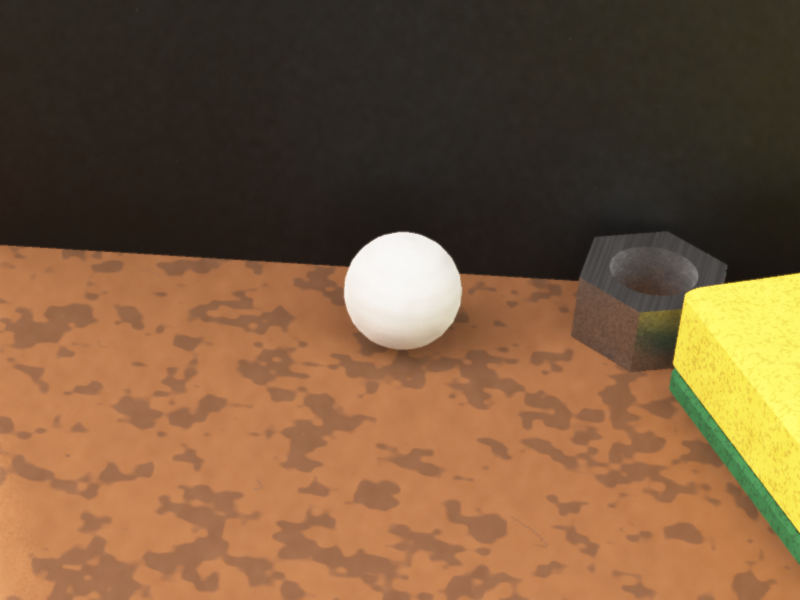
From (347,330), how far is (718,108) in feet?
0.33

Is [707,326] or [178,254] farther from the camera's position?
[178,254]

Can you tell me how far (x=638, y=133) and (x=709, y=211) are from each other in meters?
0.03

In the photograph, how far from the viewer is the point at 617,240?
2.204 ft

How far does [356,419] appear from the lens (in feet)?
2.07

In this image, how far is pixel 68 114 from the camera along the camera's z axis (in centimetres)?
65.8

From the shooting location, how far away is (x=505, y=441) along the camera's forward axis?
2.067ft

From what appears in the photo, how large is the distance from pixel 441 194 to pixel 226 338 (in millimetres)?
63

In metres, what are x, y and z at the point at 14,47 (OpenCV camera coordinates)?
(-0.088, -0.058, 0.648)

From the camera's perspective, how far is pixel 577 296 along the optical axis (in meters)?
0.66

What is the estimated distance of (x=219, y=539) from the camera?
59.3 centimetres

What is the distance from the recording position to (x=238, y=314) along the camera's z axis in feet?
2.17

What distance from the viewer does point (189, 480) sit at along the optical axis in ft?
2.00

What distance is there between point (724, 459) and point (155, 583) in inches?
5.26

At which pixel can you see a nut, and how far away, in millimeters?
[639, 296], 653 millimeters

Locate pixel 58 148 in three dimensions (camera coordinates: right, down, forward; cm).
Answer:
(-8.0, -3.6, 66.3)

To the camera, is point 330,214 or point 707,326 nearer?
point 707,326
